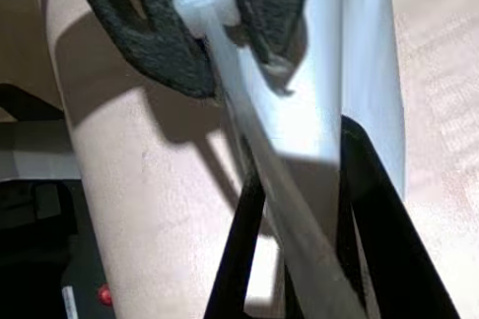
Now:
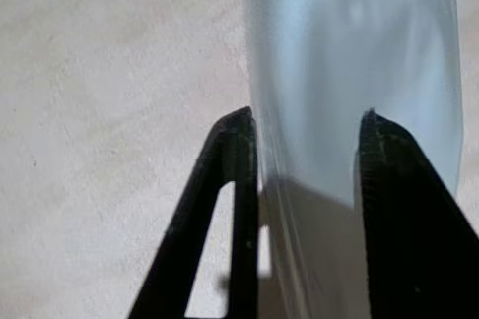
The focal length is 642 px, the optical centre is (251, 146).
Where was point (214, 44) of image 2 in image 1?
[420, 107]
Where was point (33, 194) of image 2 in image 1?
[225, 209]
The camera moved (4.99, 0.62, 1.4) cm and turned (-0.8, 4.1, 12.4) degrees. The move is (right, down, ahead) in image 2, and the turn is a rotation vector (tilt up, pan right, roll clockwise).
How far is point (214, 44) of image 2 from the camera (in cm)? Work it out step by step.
Same point in image 1: (420, 107)
Lens distortion: small
With the camera's turn undone = (420, 107) rotated by (0.8, -4.1, -12.4) degrees = (359, 69)
Shift in x = 359 - 214 = 145 px
Pixels from centre = 359 - 251 = 108 px
Depth = (focal length · move right - pixels from centre · move ahead) / shift = (642 · 4.99 - 108 · 1.4) / 145 = (3203.58 - 151.2) / 145 = 3052.38 / 145 = 21.1 cm
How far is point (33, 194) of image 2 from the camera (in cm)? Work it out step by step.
Same point in image 1: (225, 209)
Lens distortion: small
With the camera's turn undone = (225, 209) rotated by (0.8, -4.1, -12.4) degrees = (192, 209)
Shift in x = 192 - 33 = 159 px
Pixels from centre = 192 - 251 = -59 px
Depth = (focal length · move right - pixels from centre · move ahead) / shift = (642 · 4.99 - (-59) · 1.4) / 159 = (3203.58 - (-82.6)) / 159 = 3286.18 / 159 = 20.7 cm
